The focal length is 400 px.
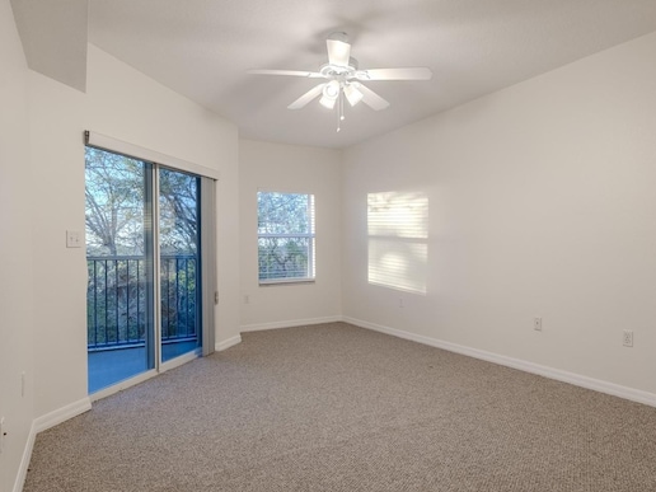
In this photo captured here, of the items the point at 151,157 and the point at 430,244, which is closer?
the point at 151,157

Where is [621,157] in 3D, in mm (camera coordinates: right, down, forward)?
(2097, -635, 2890)

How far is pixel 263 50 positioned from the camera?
2.84 metres

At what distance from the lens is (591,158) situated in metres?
3.05

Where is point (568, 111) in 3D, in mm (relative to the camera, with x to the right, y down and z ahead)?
(1895, -1059, 3184)

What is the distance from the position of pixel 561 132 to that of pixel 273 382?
3063 mm

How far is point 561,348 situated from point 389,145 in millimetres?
2918

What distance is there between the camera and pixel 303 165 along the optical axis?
557 cm

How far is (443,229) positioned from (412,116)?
127 centimetres

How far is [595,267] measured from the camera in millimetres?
3035

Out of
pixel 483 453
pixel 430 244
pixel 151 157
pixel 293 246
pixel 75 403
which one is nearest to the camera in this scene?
pixel 483 453

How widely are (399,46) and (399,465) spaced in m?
2.61

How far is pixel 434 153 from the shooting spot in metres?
4.37

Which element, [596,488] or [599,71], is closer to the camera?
[596,488]

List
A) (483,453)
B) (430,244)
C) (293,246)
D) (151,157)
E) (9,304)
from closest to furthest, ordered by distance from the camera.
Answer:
(9,304), (483,453), (151,157), (430,244), (293,246)

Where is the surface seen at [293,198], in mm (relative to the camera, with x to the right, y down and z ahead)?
(-480, -645, 5553)

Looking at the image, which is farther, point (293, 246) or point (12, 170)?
point (293, 246)

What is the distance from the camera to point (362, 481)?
1876 mm

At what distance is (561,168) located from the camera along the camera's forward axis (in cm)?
325

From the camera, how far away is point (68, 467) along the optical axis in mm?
2006

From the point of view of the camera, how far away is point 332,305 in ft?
19.1

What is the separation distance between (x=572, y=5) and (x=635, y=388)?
2.56 metres

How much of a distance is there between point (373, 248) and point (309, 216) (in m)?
1.04
